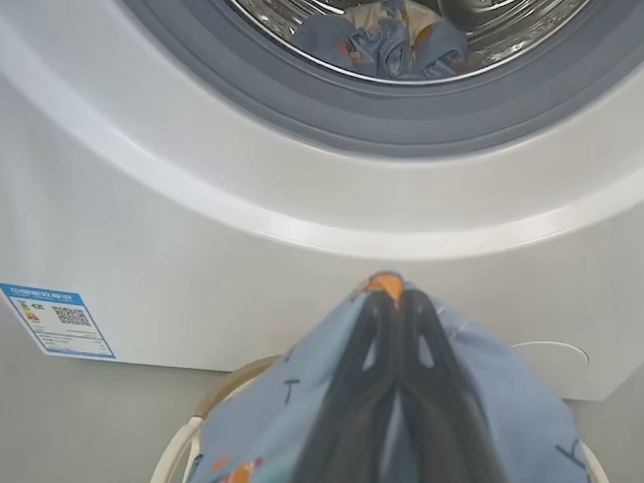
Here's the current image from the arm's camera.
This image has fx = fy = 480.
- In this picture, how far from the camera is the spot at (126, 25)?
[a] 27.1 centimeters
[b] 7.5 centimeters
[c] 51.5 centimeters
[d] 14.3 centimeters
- [a]
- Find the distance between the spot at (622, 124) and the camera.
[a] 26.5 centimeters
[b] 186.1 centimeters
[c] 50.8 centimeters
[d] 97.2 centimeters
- [a]
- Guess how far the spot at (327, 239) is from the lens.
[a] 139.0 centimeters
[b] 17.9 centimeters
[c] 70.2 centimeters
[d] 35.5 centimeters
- [d]
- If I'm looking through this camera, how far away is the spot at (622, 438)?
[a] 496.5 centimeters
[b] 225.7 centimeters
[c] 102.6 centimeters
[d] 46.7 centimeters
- [d]
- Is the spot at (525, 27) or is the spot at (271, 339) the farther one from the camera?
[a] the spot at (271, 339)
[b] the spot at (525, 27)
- [b]
